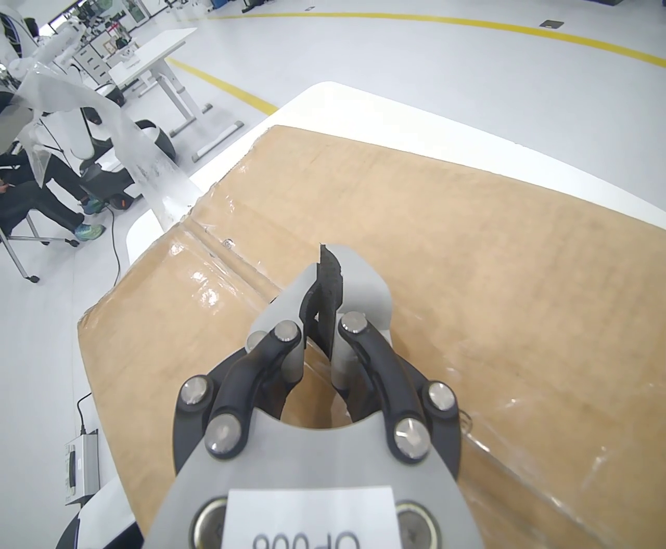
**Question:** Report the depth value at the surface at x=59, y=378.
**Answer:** The camera is 126 cm from the surface at x=59, y=378.

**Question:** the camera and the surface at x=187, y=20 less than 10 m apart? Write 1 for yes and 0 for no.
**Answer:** 1

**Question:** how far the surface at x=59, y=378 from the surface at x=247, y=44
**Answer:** I get 367 cm.

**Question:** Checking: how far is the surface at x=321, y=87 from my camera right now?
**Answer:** The surface at x=321, y=87 sits about 57 cm away.

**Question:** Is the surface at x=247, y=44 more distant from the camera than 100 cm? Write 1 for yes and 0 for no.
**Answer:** 1

